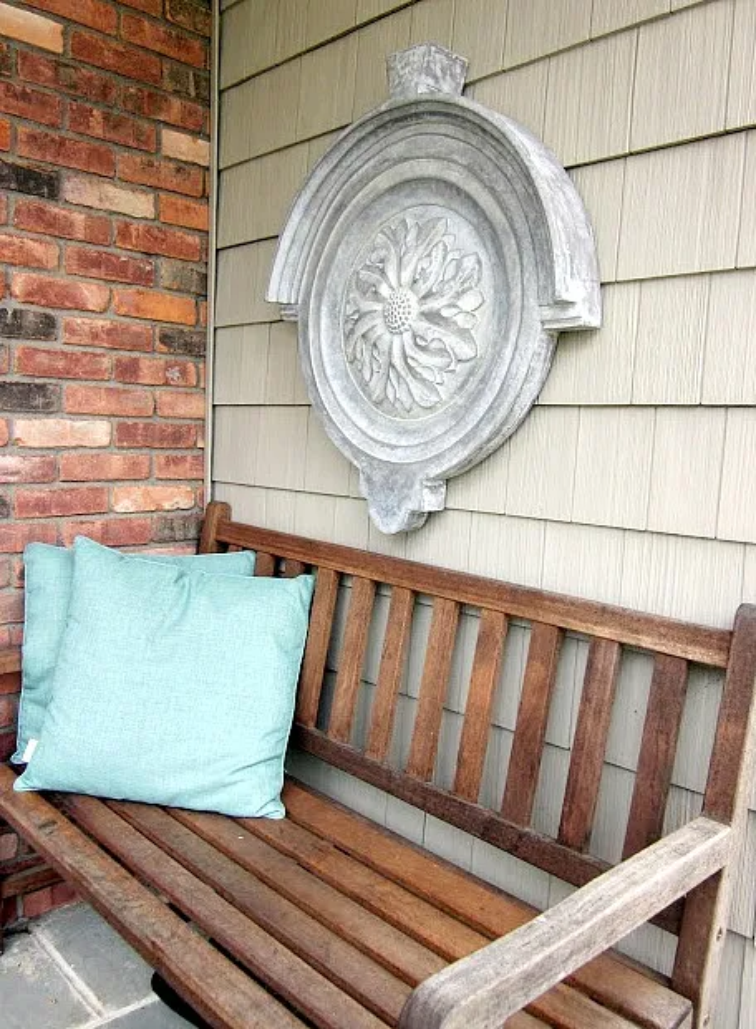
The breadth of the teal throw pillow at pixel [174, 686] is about 0.5 m.
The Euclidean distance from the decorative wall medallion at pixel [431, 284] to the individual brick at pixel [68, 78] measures 0.8 m.
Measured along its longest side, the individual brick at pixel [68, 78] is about 0.2 m.
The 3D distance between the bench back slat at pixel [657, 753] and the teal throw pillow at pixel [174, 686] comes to 0.8 m.
